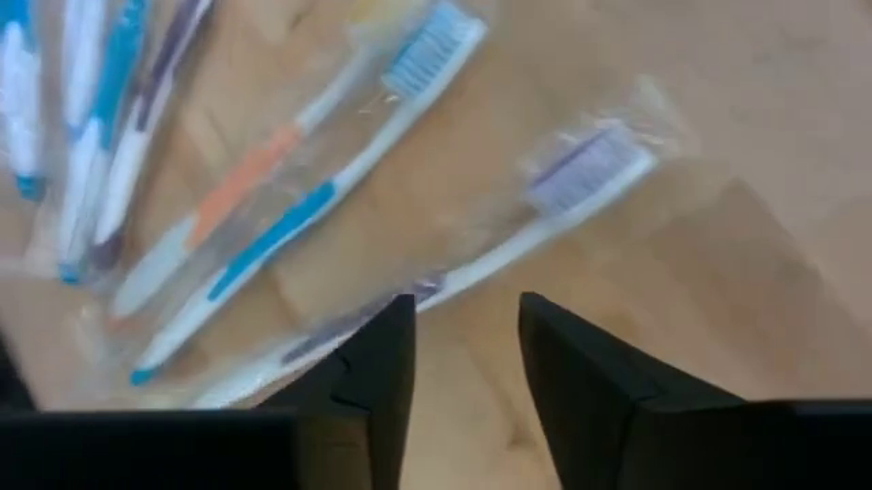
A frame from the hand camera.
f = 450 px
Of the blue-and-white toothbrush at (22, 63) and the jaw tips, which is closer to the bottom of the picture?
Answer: the jaw tips
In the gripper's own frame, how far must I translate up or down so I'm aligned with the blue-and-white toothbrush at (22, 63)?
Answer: up: 6.1 centimeters
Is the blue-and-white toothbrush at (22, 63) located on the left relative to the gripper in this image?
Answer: yep
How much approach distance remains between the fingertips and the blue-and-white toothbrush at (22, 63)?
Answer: 10.1 centimeters
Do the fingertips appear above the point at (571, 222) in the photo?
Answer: nope
